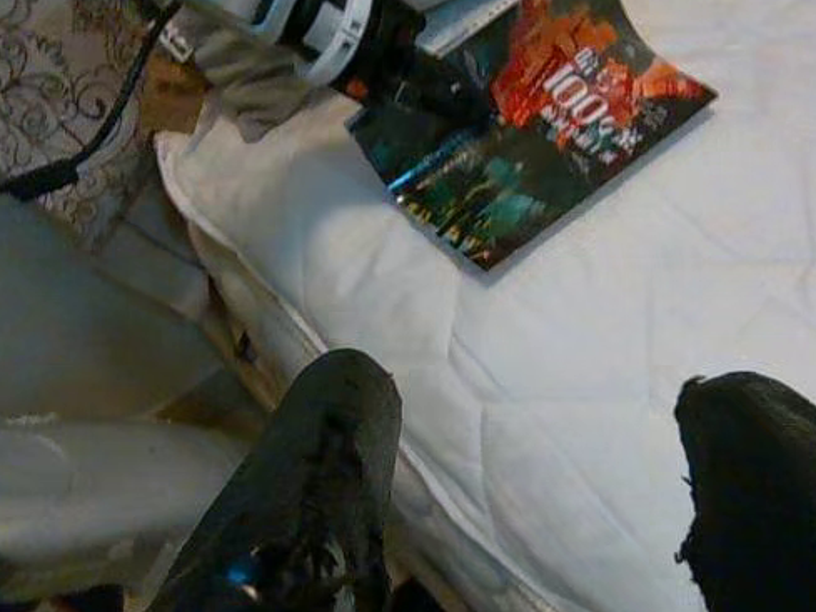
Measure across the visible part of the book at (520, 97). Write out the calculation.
True size ≈ 13.4 cm
Endpoints: (464, 23), (592, 193)
Size in the image = √((592 − 464)² + (193 − 23)²) = 213 px
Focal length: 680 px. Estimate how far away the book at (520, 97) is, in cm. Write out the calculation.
Distance = focal length × true size / size in the image = 680 × 13.4 / 213 = 42.8 cm
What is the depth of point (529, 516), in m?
0.342
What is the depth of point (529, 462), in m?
0.341
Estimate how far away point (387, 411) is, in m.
0.096
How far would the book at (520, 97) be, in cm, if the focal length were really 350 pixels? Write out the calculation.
Distance = focal length × true size / size in the image = 350 × 13.4 / 213 = 22.0 cm
